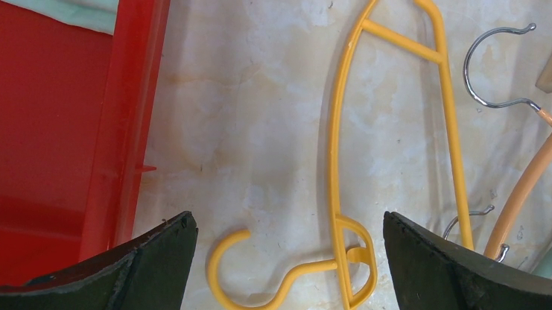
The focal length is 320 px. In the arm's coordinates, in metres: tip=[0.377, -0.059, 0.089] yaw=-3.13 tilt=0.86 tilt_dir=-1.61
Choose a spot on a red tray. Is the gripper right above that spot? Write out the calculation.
Red tray: pixel (63, 77)
Going straight down, the gripper lands at: (282, 205)
Offset right in the image ~ -0.139 m
Offset up in the image ~ 0.083 m
Image right, in the arm's axes = (cos(yaw), sin(yaw)) = (cos(-3.13), sin(-3.13)) = (-1.000, -0.012)
Image up, in the arm's axes = (-sin(yaw), cos(yaw)) = (0.012, -1.000)
Move = offset right * image right + offset up * image up = -0.139 * (-1.000, -0.012) + 0.083 * (0.012, -1.000) = (0.140, -0.081) m
Goal = tip + move = (0.377, -0.059) + (0.140, -0.081) = (0.517, -0.140) m
Length of the move = sqrt(0.140**2 + (-0.081)**2) = 0.162 m
Lined up (within 0.02 m)? 0.162 >= 0.02, so no
